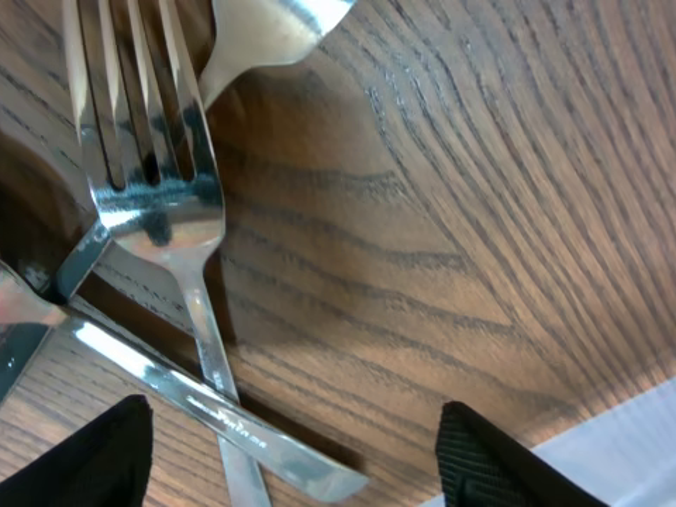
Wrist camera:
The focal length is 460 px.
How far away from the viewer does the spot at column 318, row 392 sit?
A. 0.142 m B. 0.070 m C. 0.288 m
A
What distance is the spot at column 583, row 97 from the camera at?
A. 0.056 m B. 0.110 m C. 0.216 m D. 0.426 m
B
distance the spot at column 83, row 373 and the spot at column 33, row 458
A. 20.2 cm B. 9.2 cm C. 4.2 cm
C
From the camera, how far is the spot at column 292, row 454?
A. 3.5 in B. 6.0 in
B
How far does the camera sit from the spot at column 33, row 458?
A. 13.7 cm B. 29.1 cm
A
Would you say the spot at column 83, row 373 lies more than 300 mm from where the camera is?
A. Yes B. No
B
